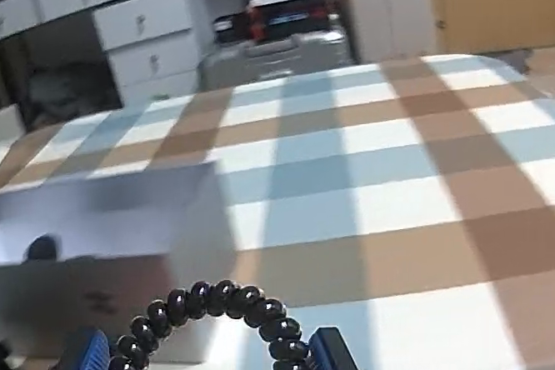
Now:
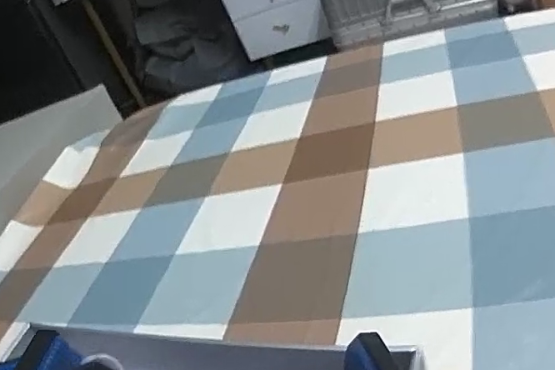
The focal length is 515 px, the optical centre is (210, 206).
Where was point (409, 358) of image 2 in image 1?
[210, 167]
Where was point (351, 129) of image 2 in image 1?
[201, 132]
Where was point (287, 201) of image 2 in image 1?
[152, 168]
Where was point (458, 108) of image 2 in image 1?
[278, 119]
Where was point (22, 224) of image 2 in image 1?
out of view
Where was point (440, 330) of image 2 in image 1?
[243, 211]
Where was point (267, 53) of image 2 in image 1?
hidden
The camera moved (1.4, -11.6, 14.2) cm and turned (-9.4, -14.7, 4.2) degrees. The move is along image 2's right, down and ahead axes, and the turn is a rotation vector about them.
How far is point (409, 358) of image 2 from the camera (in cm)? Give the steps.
Match in image 1: (210, 167)
Lens distortion: too large to triangulate
Depth ≈ 13.5 cm
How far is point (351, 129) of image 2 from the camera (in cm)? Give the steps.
Match in image 1: (201, 132)
Lens distortion: small
With the camera's turn undone = (201, 132) rotated by (9.4, 14.7, -4.2) degrees = (329, 35)
Disparity in y = 35 − 129 = -94 px
Pixels from centre = 35 − 206 = -171 px
Depth = (focal length × move down − pixels from centre × move ahead) ÷ disparity = (515 × (-11.6) − (-171) × 14.2) ÷ (-94) = (-5974 − (-2428.2)) ÷ (-94) = -3545.8 ÷ (-94) = 37.7 cm
